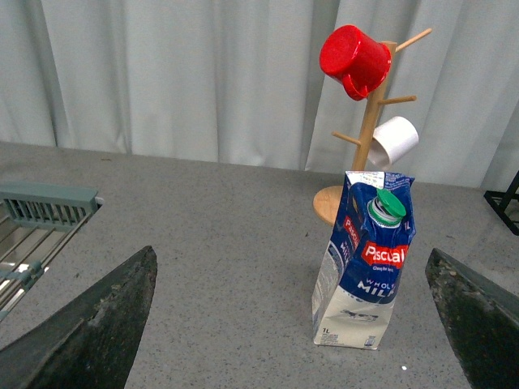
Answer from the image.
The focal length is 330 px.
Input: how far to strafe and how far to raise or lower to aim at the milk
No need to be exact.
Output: 0.08 m right; 0.13 m down
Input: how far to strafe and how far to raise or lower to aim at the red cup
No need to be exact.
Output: 0.11 m right; 0.01 m up
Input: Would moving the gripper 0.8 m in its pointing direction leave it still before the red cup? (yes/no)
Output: no
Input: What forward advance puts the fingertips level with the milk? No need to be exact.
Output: 0.14 m
